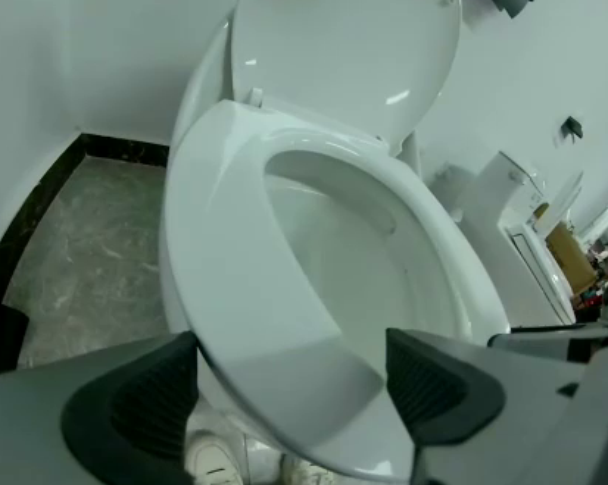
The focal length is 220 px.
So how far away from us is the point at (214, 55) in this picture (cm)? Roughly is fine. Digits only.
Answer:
22
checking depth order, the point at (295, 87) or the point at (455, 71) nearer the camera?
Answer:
point at (295, 87)
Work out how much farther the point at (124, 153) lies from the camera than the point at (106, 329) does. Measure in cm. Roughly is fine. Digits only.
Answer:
24
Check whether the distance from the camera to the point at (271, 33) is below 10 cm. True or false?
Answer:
false
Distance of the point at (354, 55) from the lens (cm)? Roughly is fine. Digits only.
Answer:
27
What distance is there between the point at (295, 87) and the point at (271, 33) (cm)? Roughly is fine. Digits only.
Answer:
9
